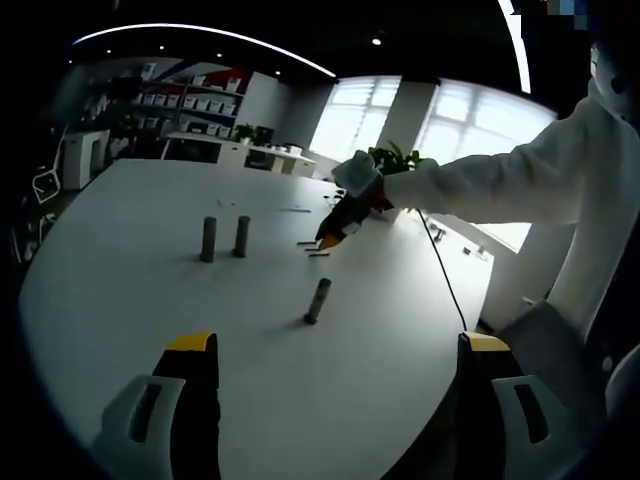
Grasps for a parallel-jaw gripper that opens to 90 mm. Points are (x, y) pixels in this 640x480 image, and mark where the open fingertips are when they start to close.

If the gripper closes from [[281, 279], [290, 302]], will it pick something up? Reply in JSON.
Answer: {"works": false, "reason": "misses"}

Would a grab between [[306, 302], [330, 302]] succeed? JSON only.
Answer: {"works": true}

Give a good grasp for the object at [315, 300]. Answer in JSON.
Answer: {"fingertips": [[307, 285], [330, 319]]}

